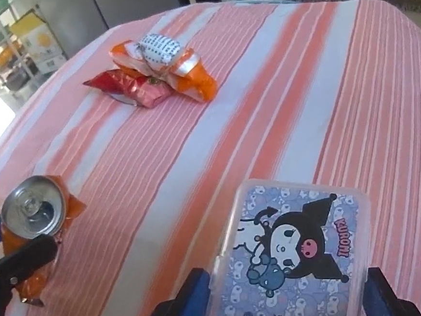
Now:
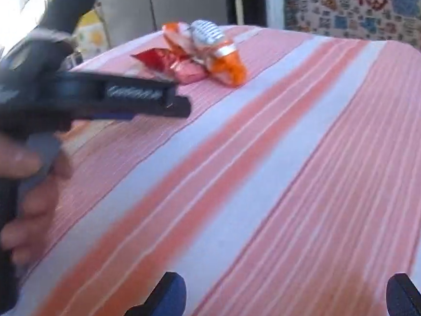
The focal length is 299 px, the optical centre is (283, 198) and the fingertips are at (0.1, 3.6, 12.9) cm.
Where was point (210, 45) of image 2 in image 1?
[168, 63]
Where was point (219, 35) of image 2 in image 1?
[176, 49]
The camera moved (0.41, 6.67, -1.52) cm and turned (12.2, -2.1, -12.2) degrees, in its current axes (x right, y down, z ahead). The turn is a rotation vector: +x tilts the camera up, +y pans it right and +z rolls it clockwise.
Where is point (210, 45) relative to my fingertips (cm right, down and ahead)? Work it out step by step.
Match in image 1: (168, 63)
Lens distortion: significant, but it mostly cancels in the depth
Without the rotation = (168, 63) rotated by (-12.2, 2.1, 12.2) degrees = (210, 117)
Shift in y = 117 − 45 = 72 px
Pixels from centre = 117 − 198 = -81 px
Depth = (focal length × move down − pixels from centre × move ahead) / shift = (299 × 6.67 − (-81) × (-1.52)) / 72 = (1994.33 − 123.12) / 72 = 1871.21 / 72 = 26.0 cm
Right of the camera ≈ -7.2 cm
Down from the camera ≈ -15.1 cm
Offset = (right, down, depth) − fingertips = (-7.2, -15.1, 26.0) − (0.1, 3.6, 12.9) = (-7.3, -18.7, 13.1) cm
Would closing now pinch that exact spot? no
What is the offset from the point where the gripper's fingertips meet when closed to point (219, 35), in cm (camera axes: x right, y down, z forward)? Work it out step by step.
Match in image 1: (176, 49)
Lens distortion: significant, but it mostly cancels in the depth
Without the rotation = (176, 49) rotated by (-12.2, 2.1, 12.2) degrees = (221, 107)
Shift in y = 107 − 35 = 72 px
Pixels from centre = 107 − 198 = -91 px
Depth = (focal length × move down − pixels from centre × move ahead) / shift = (299 × 6.67 − (-91) × (-1.52)) / 72 = (1994.33 − 138.32) / 72 = 1856.01 / 72 = 25.8 cm
Right of the camera ≈ -6.3 cm
Down from the camera ≈ -16.0 cm
Offset = (right, down, depth) − fingertips = (-6.3, -16.0, 25.8) − (0.1, 3.6, 12.9) = (-6.4, -19.6, 12.9) cm
Would closing now pinch that exact spot? no
